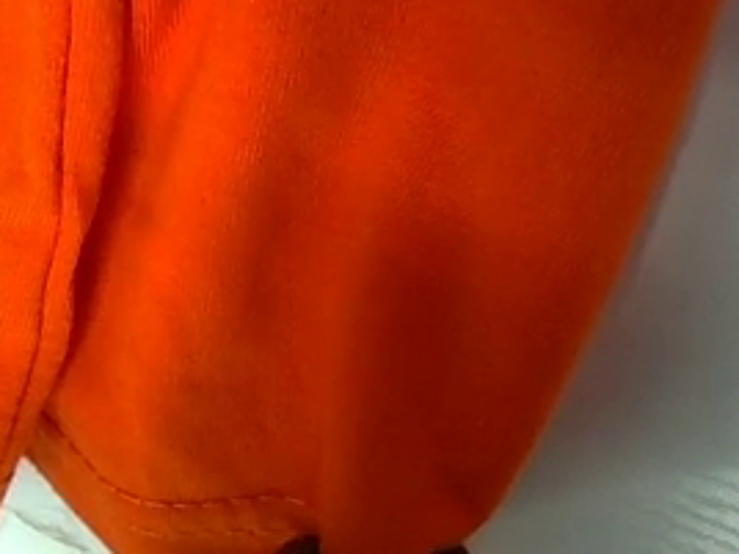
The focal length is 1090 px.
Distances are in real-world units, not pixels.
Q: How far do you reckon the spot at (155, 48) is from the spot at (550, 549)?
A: 80mm
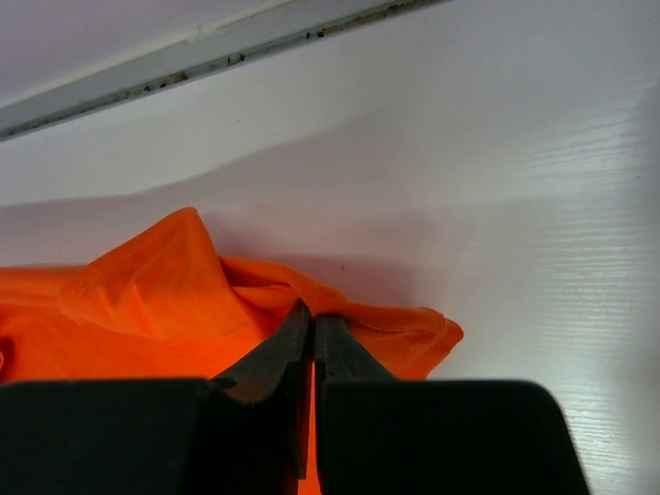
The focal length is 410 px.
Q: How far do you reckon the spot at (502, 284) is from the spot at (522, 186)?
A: 55mm
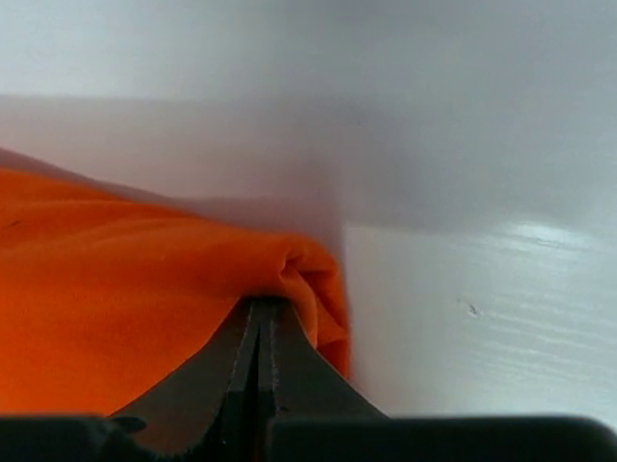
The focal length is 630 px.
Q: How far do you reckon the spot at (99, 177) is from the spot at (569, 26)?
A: 129mm
